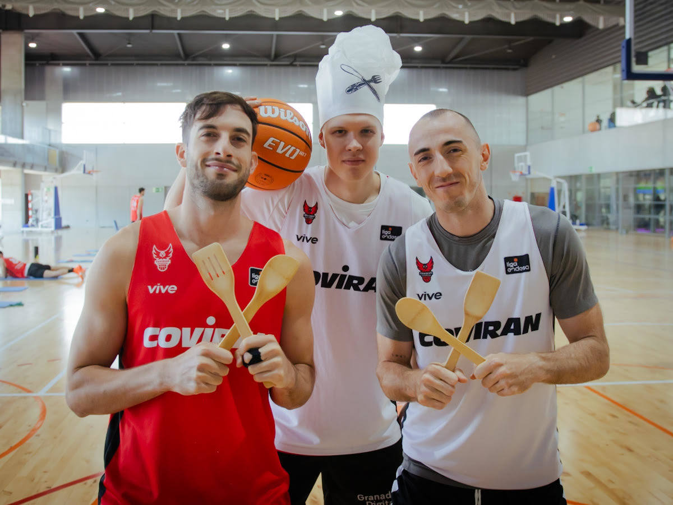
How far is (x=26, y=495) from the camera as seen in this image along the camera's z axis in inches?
120

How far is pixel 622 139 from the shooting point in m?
20.5

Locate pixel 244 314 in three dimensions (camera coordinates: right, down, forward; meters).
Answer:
(-0.24, 0.16, 1.40)

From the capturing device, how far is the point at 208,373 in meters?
1.32

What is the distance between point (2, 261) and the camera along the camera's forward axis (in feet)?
36.3

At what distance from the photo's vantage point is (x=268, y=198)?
8.36 feet

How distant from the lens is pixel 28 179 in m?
26.3

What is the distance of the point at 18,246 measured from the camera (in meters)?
17.2

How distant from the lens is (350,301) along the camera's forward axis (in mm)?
2344

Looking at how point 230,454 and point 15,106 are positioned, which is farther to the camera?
point 15,106

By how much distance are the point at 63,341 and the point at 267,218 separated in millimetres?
5074

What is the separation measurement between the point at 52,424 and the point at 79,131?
25.2m

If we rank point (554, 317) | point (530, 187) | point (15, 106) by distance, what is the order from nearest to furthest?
point (554, 317), point (15, 106), point (530, 187)

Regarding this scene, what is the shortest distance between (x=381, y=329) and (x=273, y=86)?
25.0 meters

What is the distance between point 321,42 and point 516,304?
2284 centimetres

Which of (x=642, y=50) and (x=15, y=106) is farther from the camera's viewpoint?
(x=15, y=106)

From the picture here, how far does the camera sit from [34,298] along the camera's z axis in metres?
9.13

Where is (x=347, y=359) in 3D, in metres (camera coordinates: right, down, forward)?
(0.05, 0.48, 2.36)

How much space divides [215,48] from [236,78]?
1.78 meters

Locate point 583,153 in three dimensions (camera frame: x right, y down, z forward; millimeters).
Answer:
(10749, -4319, 23000)

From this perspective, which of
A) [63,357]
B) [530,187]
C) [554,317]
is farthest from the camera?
[530,187]

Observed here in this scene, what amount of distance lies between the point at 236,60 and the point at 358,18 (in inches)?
309
